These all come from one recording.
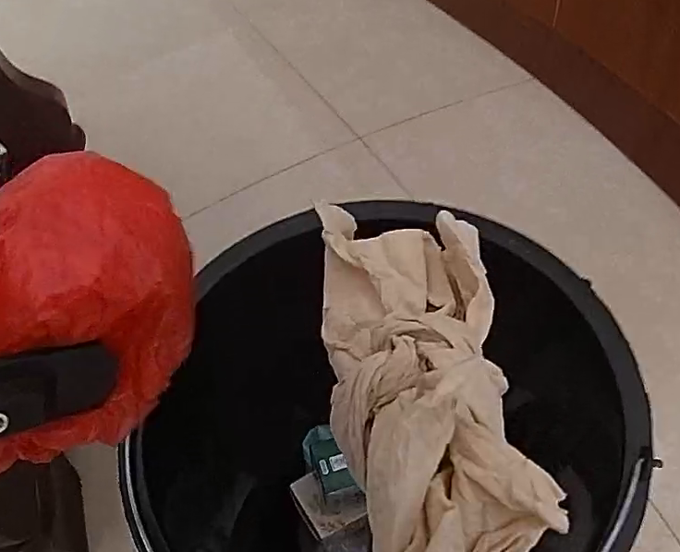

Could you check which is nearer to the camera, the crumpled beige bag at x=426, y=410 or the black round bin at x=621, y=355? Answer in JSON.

{"value": "crumpled beige bag"}

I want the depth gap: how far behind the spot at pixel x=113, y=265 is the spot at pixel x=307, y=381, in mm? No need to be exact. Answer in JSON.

{"value_mm": 272}

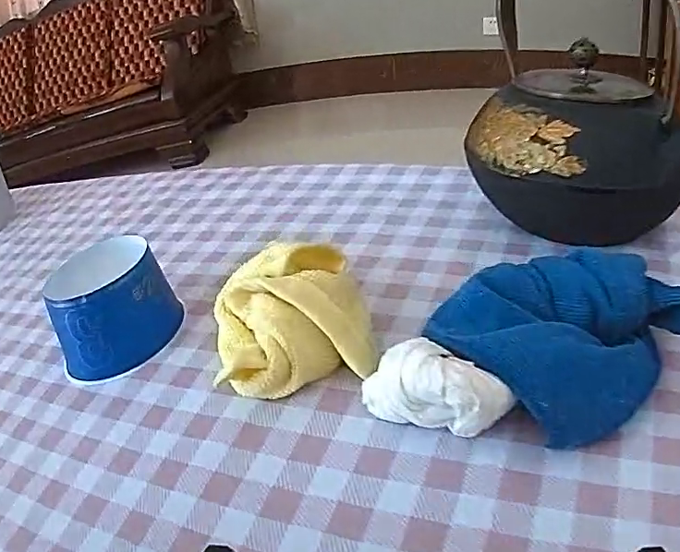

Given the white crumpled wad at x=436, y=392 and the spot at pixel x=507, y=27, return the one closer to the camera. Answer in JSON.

{"value": "white crumpled wad at x=436, y=392"}

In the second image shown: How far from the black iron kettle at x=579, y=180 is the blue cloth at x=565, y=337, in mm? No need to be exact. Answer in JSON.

{"value_mm": 113}

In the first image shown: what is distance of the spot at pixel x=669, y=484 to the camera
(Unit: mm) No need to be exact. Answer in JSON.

{"value_mm": 413}

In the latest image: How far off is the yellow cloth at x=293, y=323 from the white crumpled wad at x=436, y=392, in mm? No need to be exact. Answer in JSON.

{"value_mm": 76}

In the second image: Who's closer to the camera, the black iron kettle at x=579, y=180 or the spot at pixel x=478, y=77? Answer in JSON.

{"value": "black iron kettle at x=579, y=180"}

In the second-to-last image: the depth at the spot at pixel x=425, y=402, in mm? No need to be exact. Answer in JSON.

{"value_mm": 105}

